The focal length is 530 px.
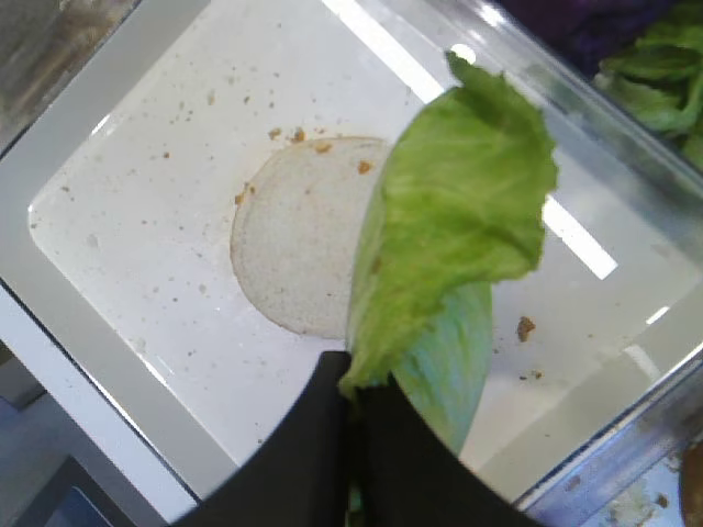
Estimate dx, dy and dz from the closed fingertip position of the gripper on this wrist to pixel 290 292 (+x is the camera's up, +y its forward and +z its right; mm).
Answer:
(13, 115, -28)

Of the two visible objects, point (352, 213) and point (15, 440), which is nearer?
point (352, 213)

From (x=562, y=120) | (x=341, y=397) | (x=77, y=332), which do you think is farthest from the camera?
(x=77, y=332)

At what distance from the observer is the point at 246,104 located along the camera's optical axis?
24.6cm

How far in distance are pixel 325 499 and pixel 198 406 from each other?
207mm

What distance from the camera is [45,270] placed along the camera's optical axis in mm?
259

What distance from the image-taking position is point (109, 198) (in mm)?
257

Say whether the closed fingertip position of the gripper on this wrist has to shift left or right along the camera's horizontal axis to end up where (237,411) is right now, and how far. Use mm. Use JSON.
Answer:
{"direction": "left", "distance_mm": 55}

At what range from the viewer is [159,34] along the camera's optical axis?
9.81 inches

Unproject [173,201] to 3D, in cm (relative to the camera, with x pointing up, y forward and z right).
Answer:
(2.1, 25.3, -8.5)

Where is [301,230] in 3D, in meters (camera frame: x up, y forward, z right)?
(0.007, 0.233, -0.023)

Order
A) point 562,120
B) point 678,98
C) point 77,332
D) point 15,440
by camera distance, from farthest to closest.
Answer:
point 15,440, point 77,332, point 562,120, point 678,98

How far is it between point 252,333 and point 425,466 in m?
0.186

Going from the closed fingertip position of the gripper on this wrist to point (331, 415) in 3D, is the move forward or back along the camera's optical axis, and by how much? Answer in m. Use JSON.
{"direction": "back", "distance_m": 0.030}

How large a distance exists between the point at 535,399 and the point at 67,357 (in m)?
0.205

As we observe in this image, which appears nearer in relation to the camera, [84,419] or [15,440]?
[84,419]

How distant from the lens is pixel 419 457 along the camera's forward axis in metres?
0.077

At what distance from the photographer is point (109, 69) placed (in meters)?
0.250

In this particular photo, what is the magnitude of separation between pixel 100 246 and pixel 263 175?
9.1 cm

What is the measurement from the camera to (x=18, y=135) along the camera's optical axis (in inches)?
9.43

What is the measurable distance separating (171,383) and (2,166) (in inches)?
4.90

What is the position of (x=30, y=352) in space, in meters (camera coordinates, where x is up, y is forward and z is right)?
(-0.053, 0.268, -0.161)

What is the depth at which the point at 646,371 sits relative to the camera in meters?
0.228

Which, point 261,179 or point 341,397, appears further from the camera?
point 261,179

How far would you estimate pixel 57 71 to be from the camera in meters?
0.252

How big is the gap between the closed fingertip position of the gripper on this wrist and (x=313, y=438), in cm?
3.8

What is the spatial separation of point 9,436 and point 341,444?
0.556 meters
